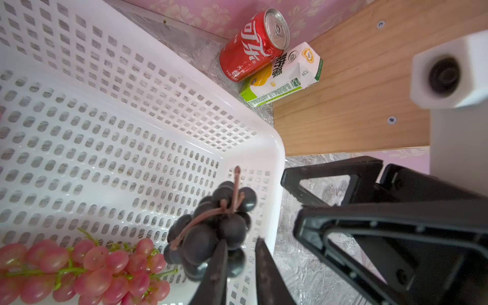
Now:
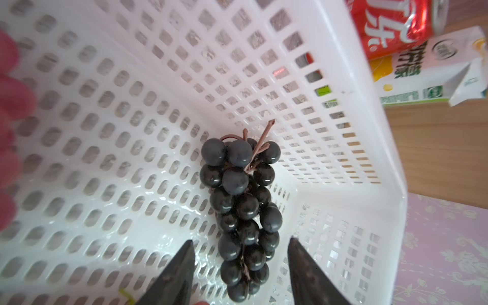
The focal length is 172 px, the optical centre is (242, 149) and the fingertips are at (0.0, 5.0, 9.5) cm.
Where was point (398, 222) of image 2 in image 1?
[279, 160]
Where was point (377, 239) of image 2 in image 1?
[269, 173]
